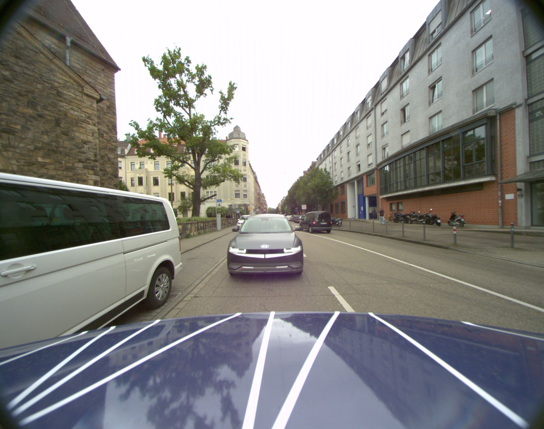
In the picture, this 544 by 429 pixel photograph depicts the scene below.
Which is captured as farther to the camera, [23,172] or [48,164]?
[48,164]

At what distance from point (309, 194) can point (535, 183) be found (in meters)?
34.4

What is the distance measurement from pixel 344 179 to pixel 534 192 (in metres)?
27.2

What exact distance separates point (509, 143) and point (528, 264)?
10122 mm

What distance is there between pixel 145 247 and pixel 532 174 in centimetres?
1802

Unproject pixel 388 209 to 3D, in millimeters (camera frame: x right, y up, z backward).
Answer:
(14107, 868, -23359)

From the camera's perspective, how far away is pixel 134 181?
43.4m

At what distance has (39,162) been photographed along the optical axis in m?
6.78

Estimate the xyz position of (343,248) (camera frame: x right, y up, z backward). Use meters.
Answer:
(3.48, -1.58, -9.52)

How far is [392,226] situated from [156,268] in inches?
811

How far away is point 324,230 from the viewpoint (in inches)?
578

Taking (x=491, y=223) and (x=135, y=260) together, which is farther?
(x=491, y=223)

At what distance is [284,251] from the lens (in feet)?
14.3

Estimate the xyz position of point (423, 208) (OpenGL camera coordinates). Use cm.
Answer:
(1412, 76, -1788)

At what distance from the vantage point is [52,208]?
1.85m

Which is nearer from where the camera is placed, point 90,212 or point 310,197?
point 90,212

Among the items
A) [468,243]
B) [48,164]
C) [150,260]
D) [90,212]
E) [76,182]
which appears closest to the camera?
[90,212]

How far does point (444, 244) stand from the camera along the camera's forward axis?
9.00m

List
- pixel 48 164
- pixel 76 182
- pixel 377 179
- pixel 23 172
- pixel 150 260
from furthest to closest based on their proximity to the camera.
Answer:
pixel 377 179 > pixel 76 182 > pixel 48 164 > pixel 23 172 > pixel 150 260

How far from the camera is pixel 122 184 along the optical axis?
1611 cm

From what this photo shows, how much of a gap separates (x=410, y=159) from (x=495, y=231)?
10.6m

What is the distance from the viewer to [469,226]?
13.8 metres

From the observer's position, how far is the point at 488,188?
12498 mm
